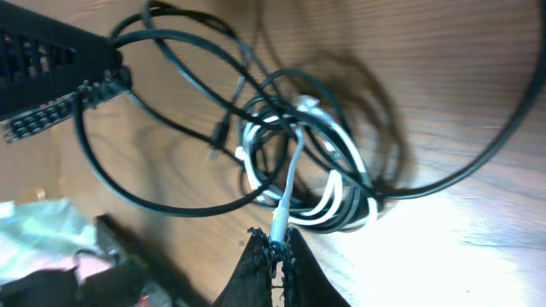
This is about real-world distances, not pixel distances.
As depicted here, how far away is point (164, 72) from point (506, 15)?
1.118ft

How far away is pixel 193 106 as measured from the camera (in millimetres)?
322

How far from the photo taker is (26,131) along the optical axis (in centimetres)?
16.3

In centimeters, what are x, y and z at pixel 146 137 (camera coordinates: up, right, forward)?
(2.2, -18.3, 40.7)

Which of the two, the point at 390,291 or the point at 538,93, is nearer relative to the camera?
the point at 538,93

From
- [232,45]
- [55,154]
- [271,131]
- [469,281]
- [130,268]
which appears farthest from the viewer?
[55,154]

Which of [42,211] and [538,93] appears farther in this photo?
[42,211]

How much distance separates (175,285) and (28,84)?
0.327m

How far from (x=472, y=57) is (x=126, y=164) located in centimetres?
47.7

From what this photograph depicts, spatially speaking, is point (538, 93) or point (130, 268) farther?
point (130, 268)

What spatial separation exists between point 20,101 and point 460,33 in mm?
214

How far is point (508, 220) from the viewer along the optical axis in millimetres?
143

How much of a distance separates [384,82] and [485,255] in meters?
0.115

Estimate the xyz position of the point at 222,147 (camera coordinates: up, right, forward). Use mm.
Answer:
(5, -48, 279)

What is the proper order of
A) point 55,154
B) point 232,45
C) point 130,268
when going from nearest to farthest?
1. point 232,45
2. point 130,268
3. point 55,154

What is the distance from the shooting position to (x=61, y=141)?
74.4 centimetres

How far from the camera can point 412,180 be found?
172mm

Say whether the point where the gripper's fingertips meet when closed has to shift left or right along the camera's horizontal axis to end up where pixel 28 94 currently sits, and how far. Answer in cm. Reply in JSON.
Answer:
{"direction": "left", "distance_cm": 9.9}

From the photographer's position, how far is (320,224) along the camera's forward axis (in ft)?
0.680

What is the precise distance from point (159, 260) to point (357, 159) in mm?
357

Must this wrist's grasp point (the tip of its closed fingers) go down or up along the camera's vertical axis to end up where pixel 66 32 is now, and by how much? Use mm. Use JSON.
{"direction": "up", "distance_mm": 84}

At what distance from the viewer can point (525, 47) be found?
0.134 m

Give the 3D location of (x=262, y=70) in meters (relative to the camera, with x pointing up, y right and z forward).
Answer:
(0.073, -0.007, 0.247)

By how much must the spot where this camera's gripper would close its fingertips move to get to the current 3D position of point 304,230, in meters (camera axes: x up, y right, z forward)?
(-0.031, 0.028, 0.137)

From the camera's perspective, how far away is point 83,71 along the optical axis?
117 mm

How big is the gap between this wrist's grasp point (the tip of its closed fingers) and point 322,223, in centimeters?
11.8

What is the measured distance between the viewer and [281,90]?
235 mm
